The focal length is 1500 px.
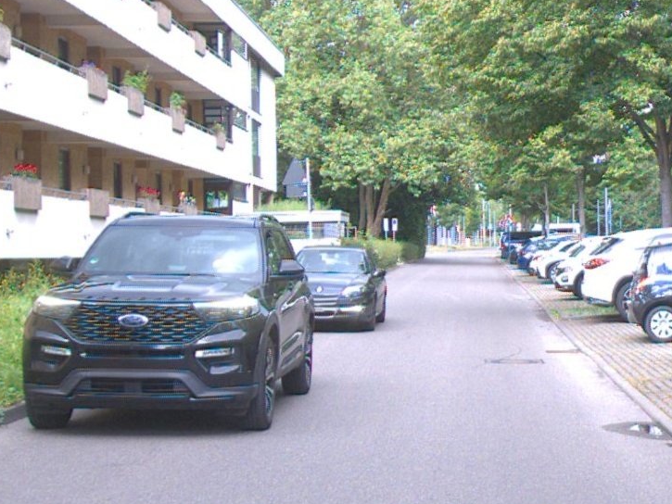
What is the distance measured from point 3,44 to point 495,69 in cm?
934

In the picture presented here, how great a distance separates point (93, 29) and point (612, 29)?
15.1 meters

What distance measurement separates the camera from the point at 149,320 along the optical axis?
12229 millimetres

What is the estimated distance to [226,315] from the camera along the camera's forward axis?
1246 centimetres

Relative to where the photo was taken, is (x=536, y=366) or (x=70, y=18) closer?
(x=536, y=366)

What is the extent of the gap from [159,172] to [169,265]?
35.7 m

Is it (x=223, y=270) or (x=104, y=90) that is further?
(x=104, y=90)

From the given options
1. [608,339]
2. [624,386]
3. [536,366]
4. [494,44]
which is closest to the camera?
[624,386]

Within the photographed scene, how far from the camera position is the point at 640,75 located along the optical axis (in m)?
28.5

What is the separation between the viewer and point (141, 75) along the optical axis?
49.6 metres

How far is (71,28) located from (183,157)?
9745 mm

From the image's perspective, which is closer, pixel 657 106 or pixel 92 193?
pixel 657 106

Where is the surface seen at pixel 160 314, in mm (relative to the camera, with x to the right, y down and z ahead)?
(-1385, 480, 12333)

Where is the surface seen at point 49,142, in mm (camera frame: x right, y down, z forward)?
(-6959, -2572, 38236)

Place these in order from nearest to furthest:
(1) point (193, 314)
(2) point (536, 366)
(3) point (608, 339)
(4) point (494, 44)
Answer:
1. (1) point (193, 314)
2. (2) point (536, 366)
3. (3) point (608, 339)
4. (4) point (494, 44)

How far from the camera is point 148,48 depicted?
140 ft

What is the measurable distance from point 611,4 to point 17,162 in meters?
14.6

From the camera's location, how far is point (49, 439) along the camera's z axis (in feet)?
40.1

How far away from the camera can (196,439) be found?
12216mm

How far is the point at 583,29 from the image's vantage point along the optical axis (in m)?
27.8

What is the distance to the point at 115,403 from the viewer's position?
12.3 meters

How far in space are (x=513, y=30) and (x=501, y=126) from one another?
10.4 ft

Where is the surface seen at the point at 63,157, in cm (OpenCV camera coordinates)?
(-692, -232, 3994)
